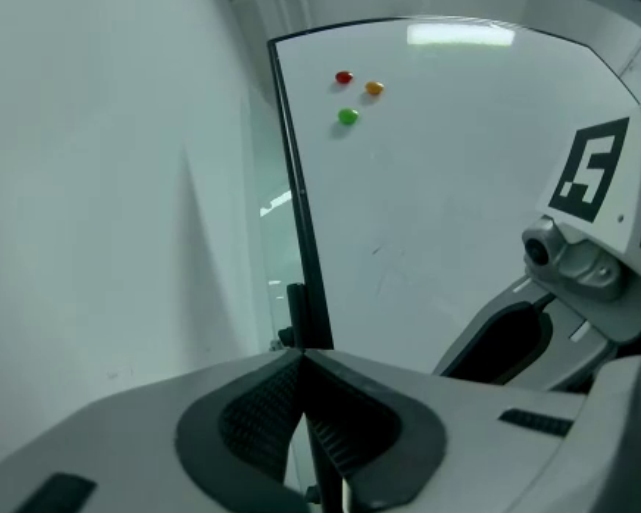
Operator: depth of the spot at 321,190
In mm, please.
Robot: 267 millimetres
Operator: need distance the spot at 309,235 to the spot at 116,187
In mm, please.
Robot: 301 millimetres
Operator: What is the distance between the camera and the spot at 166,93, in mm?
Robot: 376 millimetres
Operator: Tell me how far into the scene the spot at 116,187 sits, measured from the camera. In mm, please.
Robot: 245 millimetres
